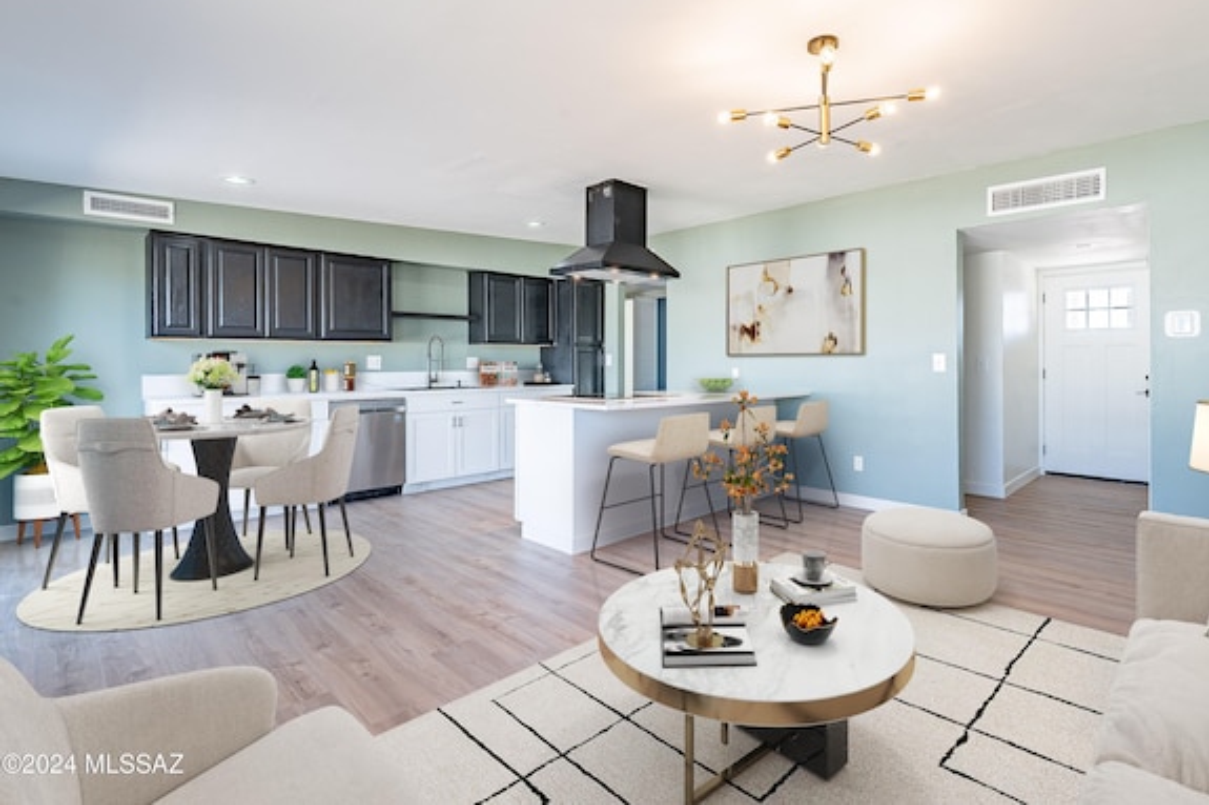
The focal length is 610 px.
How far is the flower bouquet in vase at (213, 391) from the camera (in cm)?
357.2
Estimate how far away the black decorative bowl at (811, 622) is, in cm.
165.5
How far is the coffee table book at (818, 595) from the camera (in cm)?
200.2
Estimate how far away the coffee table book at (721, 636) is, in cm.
166.6
